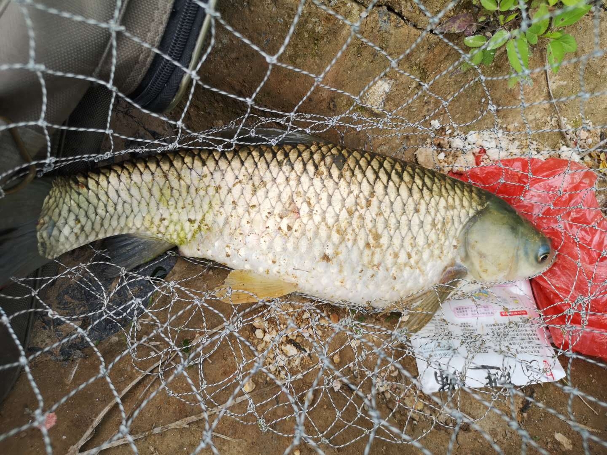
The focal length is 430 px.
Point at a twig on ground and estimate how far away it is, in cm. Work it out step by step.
Pixel: (558, 111)
Edge pixels: (546, 67), (570, 148)
Apparent size = sqrt((570 - 546)^2 + (148 - 67)^2) = 84 px
Physical size: about 6.5 cm
Depth = focal length * physical size / apparent size = 430 * 6.5 / 84 = 33.3 cm
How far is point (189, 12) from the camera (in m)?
0.22
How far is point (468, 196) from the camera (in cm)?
27.4
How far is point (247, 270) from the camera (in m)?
0.27
